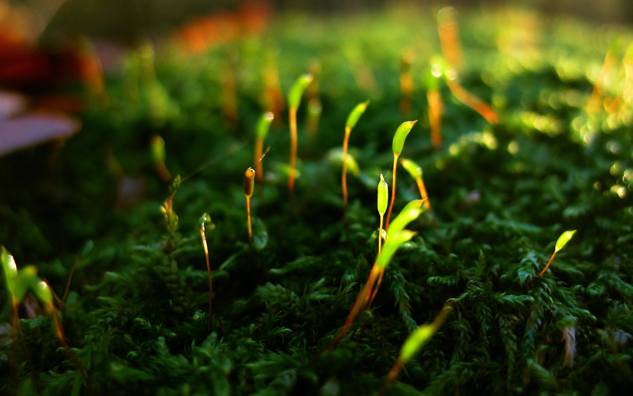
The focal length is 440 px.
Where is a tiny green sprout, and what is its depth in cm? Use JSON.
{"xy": [380, 265], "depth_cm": 4.2}
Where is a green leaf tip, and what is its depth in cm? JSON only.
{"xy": [423, 335], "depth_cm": 3.4}
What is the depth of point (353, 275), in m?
0.053
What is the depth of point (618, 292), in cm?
5.1
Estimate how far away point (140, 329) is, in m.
0.051
